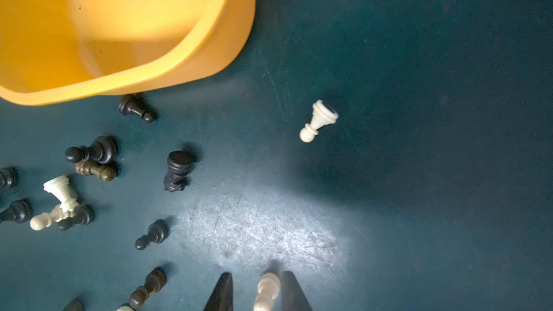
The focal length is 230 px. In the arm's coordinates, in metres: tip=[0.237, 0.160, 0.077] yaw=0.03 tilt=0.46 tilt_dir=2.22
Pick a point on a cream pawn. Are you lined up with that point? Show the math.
Cream pawn: pixel (267, 294)
Going straight down, the gripper lands at: (277, 225)
Offset right in the picture ≈ -0.003 m
Offset up in the picture ≈ -0.040 m
Picture right, in the arm's axes = (cos(yaw), sin(yaw)) = (cos(0.03), sin(0.03)) = (1.000, 0.030)
Picture up, in the arm's axes = (-sin(yaw), cos(yaw)) = (-0.030, 1.000)
Move = offset right × picture right + offset up × picture up = -0.003 × (1.000, 0.030) + (-0.040) × (-0.030, 1.000) = (-0.002, -0.040) m
New position = tip + move = (0.237, 0.160) + (-0.002, -0.040) = (0.235, 0.120) m
Length of the move = √((-0.002)² + (-0.040)²) = 0.040 m
Lined up (within 0.02 m)? 0.040 ≥ 0.02, so no
